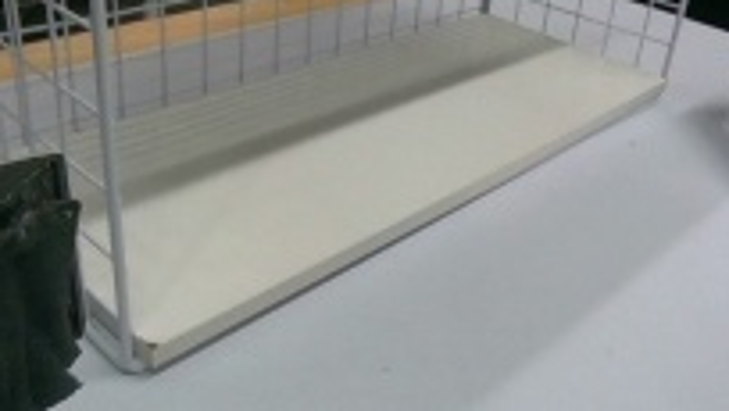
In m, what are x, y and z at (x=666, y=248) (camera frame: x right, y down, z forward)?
(0.144, 0.020, 0.368)

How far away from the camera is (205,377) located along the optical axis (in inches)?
10.91

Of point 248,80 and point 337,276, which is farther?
point 248,80

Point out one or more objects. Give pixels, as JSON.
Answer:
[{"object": "white wire shelf rack", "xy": [312, 33]}]

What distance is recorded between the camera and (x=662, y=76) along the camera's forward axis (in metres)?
0.512

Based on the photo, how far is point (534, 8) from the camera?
2.111 feet

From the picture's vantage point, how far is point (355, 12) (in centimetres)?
58.8

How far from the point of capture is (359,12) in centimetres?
58.8

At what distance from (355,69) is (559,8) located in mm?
252

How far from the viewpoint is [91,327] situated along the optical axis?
11.38 inches

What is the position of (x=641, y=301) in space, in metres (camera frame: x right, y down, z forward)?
(0.119, 0.041, 0.331)

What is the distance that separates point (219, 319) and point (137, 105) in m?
0.176

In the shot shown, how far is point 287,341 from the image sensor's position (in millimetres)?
295

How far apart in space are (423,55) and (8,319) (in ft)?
1.503

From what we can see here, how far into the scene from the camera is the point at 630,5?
27.00 inches

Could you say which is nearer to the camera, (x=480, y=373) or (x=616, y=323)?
(x=480, y=373)

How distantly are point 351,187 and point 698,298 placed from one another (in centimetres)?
16.2

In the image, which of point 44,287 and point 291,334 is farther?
point 291,334
